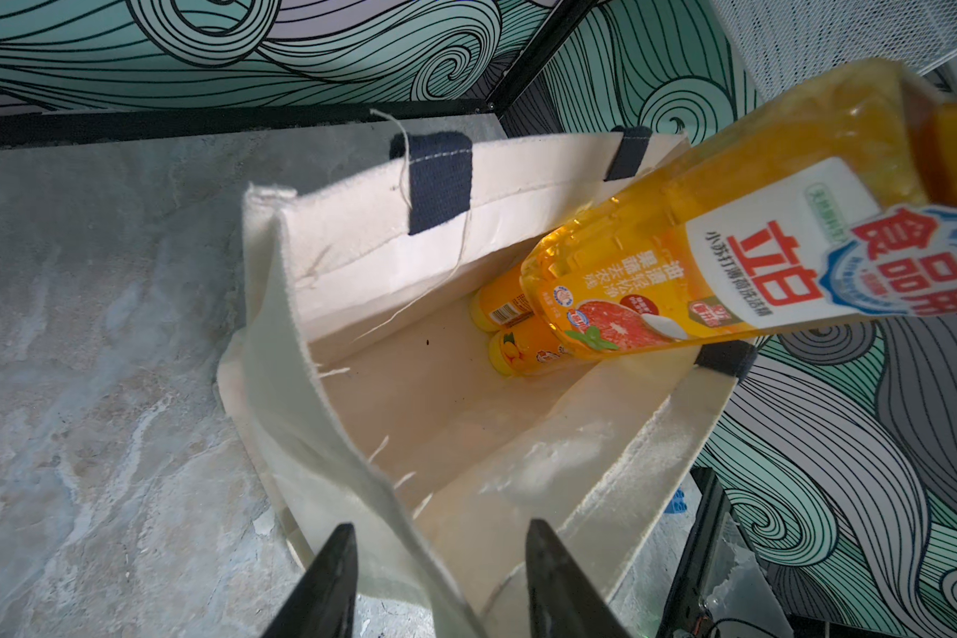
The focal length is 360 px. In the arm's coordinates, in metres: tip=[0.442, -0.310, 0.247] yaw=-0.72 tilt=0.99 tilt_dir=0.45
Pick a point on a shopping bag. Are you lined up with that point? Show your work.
Shopping bag: at (410, 239)
Where the gripper would land, going straight down: (286, 510)
Error right in the image ~ -0.001 m
Error up in the image ~ 0.101 m
Image right, in the arm's axes = (cos(yaw), sin(yaw)) = (cos(-0.72), sin(-0.72)) = (0.752, -0.659)
Image up, in the arm's axes = (-sin(yaw), cos(yaw)) = (0.659, 0.752)
Move = error right * image right + error up * image up = -0.001 * (0.752, -0.659) + 0.101 * (0.659, 0.752) = (0.066, 0.077) m
Target = tip + move = (0.442, -0.310) + (0.066, 0.077) = (0.508, -0.233) m
Length of the move = sqrt(0.066**2 + 0.077**2) = 0.101 m
Lined up (within 0.02 m)? 0.101 >= 0.02, so no
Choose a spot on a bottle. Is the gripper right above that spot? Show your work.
Bottle: at (799, 222)
Where the gripper would land, going straight down: (286, 510)
Error right in the image ~ 0.120 m
Error up in the image ~ 0.098 m
Image right, in the arm's axes = (cos(yaw), sin(yaw)) = (cos(-0.72), sin(-0.72)) = (0.752, -0.659)
Image up, in the arm's axes = (-sin(yaw), cos(yaw)) = (0.659, 0.752)
Move = error right * image right + error up * image up = 0.120 * (0.752, -0.659) + 0.098 * (0.659, 0.752) = (0.155, -0.005) m
Target = tip + move = (0.442, -0.310) + (0.155, -0.005) = (0.597, -0.315) m
Length of the move = sqrt(0.155**2 + (-0.005)**2) = 0.155 m
Lined up (within 0.02 m)? 0.155 >= 0.02, so no
